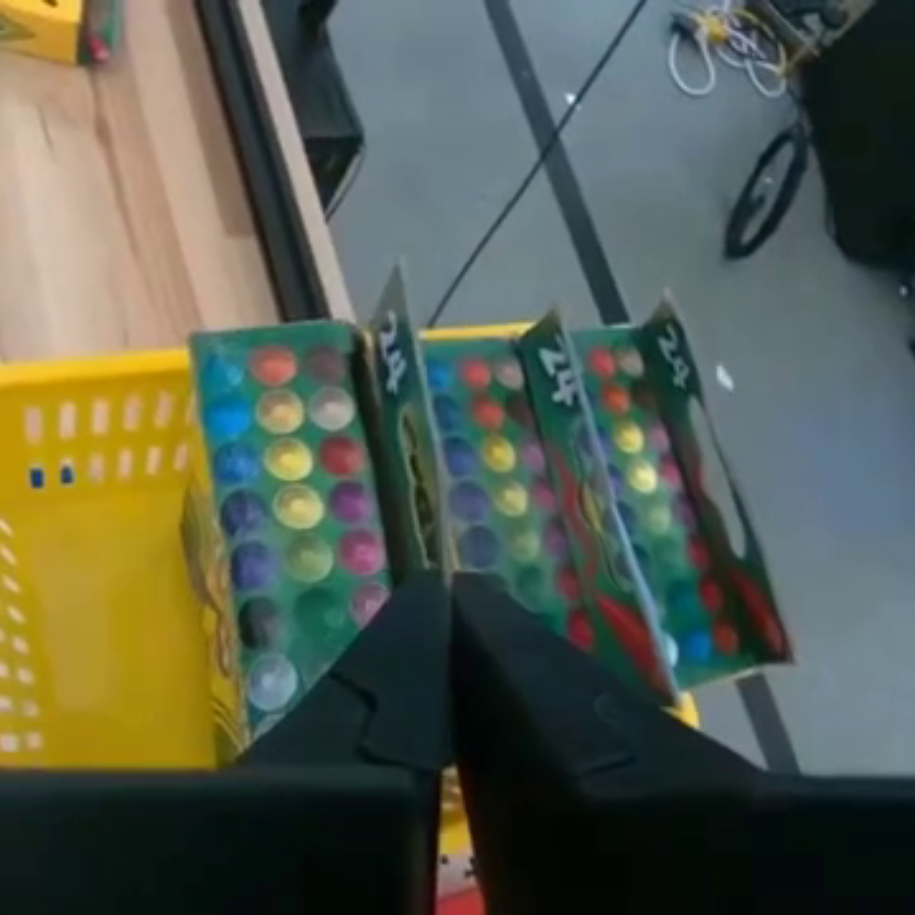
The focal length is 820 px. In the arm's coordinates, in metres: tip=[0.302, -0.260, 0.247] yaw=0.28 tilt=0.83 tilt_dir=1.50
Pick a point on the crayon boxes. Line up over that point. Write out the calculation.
Crayon boxes: at (425, 550)
Spot straight below the gripper: (177, 744)
Offset right in the image ≈ 0.002 m
Offset up in the image ≈ 0.012 m
Image right, in the arm's axes = (cos(yaw), sin(yaw)) = (cos(0.28), sin(0.28)) = (0.961, 0.276)
Image up, in the arm's axes = (-sin(yaw), cos(yaw)) = (-0.276, 0.961)
Move = offset right × image right + offset up × image up = 0.002 × (0.961, 0.276) + 0.012 × (-0.276, 0.961) = (-0.001, 0.012) m
Goal = tip + move = (0.302, -0.260) + (-0.001, 0.012) = (0.301, -0.248) m
Length of the move = √((-0.001)² + 0.012²) = 0.012 m
Already lined up (within 0.02 m)? 0.012 < 0.02, so yes
